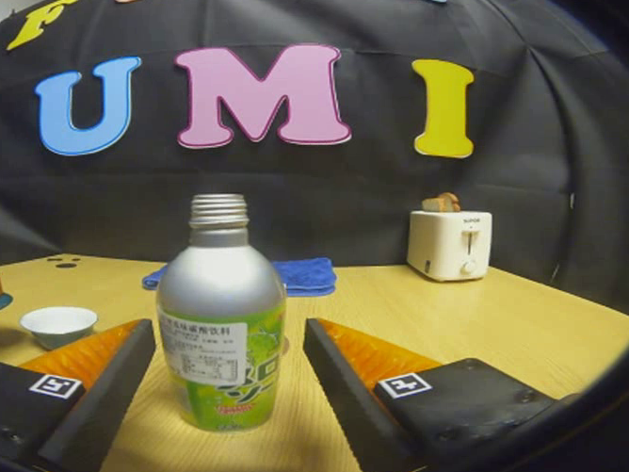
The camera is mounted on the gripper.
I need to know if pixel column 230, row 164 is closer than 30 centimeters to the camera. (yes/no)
no
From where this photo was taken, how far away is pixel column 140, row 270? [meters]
0.585 meters
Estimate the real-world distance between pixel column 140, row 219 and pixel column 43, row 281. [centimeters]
29.1 centimeters
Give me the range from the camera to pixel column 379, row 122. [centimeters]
60.1 centimeters
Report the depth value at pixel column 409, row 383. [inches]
3.4 inches
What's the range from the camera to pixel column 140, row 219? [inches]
24.3 inches
